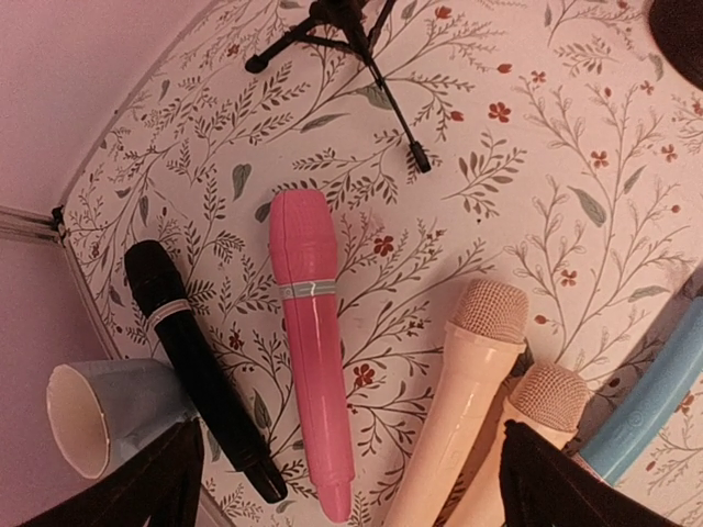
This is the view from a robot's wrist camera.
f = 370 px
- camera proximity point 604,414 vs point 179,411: point 604,414
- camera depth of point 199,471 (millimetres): 91
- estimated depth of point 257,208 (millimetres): 290
